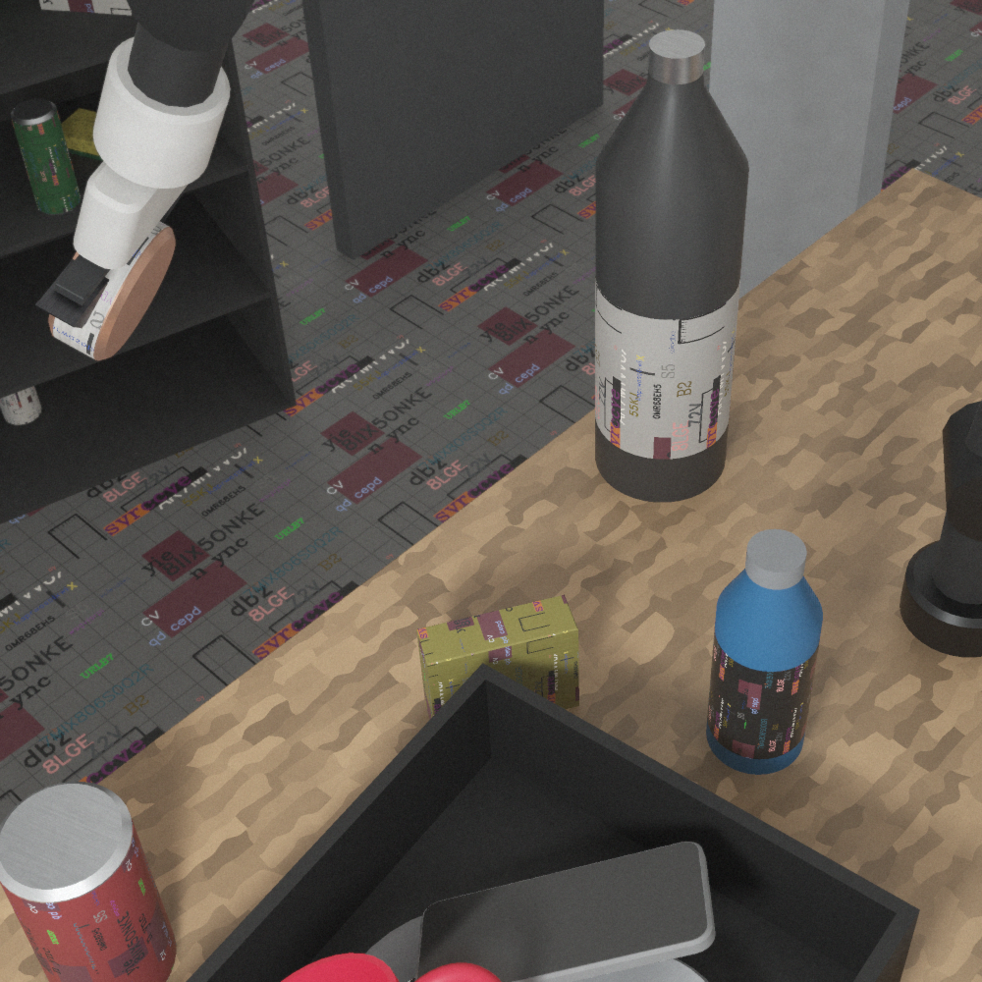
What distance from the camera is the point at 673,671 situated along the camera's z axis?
967 millimetres

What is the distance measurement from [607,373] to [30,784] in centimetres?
113.2

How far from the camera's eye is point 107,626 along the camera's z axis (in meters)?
2.039

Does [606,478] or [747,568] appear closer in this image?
[747,568]

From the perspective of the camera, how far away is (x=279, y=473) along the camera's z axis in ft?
7.276

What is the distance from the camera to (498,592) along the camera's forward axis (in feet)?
3.337

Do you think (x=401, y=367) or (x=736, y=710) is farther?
(x=401, y=367)

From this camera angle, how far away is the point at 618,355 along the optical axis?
3.256ft

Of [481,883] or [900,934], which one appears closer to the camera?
[900,934]

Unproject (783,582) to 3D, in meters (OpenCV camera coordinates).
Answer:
(0.147, 0.046, 0.816)

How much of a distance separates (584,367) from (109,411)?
68.4cm

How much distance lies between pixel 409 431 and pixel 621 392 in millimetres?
1269

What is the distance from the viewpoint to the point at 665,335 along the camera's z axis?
37.95 inches

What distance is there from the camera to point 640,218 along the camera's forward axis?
0.909m

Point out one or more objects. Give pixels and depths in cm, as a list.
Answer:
- can (84, 887): 74.4 cm

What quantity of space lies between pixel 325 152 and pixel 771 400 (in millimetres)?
1441

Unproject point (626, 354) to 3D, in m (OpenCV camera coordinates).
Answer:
(0.082, -0.083, 0.986)

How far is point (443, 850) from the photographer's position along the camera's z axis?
0.884 metres
